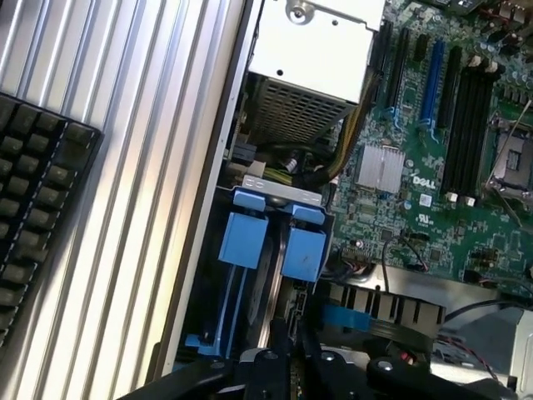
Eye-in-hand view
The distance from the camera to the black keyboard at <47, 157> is 27.2cm.
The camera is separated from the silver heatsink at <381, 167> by 32.1cm.
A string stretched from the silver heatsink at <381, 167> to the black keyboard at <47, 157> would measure 30.0cm.
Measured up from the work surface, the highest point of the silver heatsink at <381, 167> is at 3.7cm.
